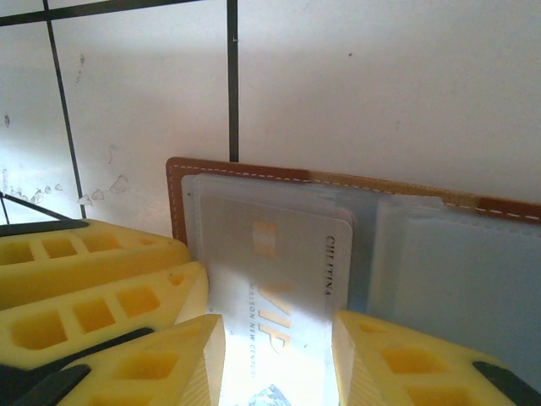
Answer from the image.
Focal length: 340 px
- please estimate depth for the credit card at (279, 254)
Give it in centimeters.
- About 10 centimeters from the camera.
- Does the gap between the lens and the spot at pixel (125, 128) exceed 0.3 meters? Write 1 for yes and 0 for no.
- 0
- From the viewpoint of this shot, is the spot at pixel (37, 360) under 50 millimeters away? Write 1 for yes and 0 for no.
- 0
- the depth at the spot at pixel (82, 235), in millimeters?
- 111 millimeters or so.
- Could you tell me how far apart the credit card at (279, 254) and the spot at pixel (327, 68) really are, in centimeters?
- About 5 centimeters apart.
